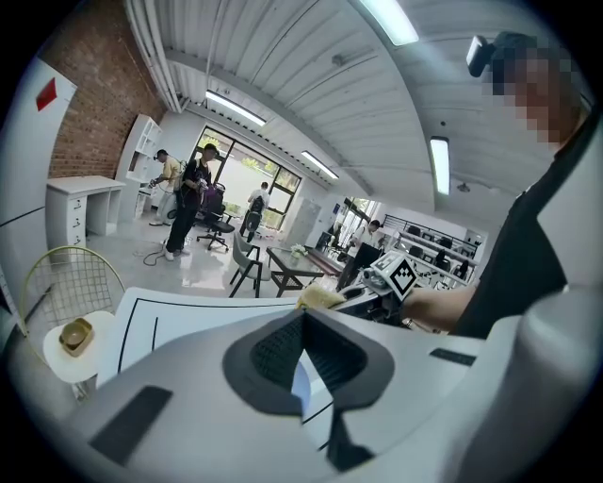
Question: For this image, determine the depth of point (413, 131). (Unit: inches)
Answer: 53.1 inches.

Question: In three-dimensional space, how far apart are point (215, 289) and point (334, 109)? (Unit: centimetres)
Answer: 299.4 centimetres.

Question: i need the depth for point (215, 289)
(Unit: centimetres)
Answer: 155.3 centimetres.

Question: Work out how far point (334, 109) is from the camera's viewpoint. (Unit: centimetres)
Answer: 166.9 centimetres.

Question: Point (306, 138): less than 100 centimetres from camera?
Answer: No.

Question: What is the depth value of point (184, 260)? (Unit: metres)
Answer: 1.683 metres.

